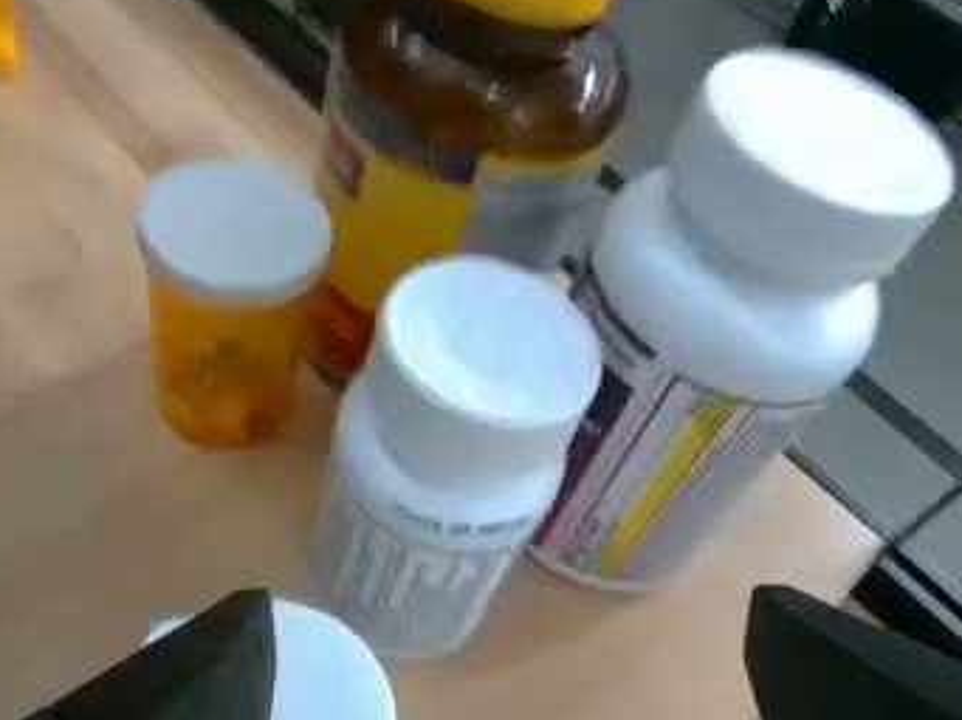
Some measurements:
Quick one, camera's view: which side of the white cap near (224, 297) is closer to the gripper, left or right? Right.
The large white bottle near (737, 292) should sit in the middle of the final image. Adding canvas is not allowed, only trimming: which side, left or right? Left.
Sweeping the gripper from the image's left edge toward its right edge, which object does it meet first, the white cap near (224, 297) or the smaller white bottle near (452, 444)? The white cap.
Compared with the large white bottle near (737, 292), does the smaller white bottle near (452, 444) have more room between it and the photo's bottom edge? No.
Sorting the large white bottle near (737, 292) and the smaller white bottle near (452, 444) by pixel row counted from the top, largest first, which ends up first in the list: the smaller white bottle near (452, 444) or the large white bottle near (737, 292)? The smaller white bottle.
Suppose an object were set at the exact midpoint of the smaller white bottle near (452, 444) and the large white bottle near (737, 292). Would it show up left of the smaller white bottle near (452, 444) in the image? No.
